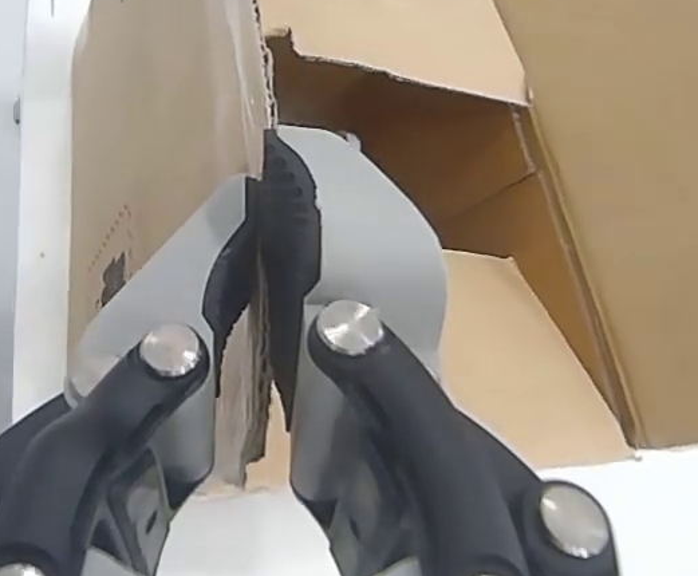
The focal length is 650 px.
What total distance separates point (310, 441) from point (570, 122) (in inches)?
13.12

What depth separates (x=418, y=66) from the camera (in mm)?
337

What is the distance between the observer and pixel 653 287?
34.9cm

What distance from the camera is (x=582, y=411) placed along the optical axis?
0.334 m

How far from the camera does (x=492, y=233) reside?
0.404 metres

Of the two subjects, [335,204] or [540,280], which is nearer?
[335,204]

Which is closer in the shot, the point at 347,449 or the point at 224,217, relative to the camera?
the point at 347,449

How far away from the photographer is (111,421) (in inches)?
3.03

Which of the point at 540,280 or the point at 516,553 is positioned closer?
the point at 516,553

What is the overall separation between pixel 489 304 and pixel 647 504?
330 mm

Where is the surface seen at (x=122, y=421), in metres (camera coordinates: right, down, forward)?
(-0.028, 0.017, 0.077)

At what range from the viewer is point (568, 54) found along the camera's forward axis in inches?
15.25

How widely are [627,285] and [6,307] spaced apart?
32.48 inches

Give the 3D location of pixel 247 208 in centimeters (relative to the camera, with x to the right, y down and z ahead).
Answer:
(-2.0, -1.3, 11.5)

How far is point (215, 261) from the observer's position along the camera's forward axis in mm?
103

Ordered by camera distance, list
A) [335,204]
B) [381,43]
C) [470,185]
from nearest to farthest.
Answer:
[335,204], [381,43], [470,185]

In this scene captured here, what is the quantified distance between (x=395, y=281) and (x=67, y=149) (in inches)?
13.98

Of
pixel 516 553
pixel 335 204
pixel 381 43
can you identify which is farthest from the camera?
pixel 381 43

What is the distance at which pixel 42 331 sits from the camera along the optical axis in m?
0.359

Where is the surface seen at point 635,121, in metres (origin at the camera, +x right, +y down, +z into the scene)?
(0.158, -0.091, 0.368)

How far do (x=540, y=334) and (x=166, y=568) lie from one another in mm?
241

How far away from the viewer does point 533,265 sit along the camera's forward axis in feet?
1.243

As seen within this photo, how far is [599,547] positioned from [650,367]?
293mm
